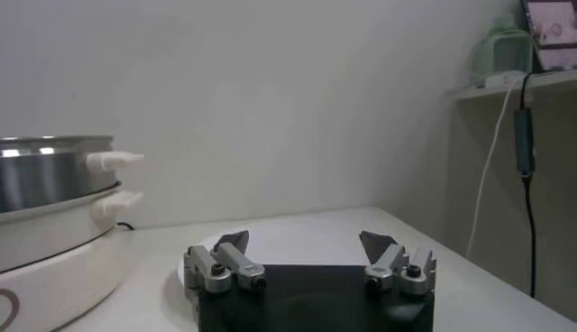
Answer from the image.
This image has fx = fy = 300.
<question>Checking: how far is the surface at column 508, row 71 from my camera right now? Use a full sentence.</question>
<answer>The camera sees the surface at column 508, row 71 at a depth of 738 millimetres.</answer>
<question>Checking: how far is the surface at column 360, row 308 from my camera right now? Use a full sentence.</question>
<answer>The camera sees the surface at column 360, row 308 at a depth of 128 millimetres.</answer>
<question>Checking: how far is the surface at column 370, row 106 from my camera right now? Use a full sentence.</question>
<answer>The camera sees the surface at column 370, row 106 at a depth of 769 millimetres.</answer>
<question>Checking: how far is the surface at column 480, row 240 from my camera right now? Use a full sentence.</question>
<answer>The camera sees the surface at column 480, row 240 at a depth of 870 millimetres.</answer>
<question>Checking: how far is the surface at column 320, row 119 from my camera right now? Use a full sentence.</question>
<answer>The camera sees the surface at column 320, row 119 at a depth of 752 millimetres.</answer>
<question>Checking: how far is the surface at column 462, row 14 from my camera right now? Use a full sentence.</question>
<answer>The camera sees the surface at column 462, row 14 at a depth of 780 millimetres.</answer>
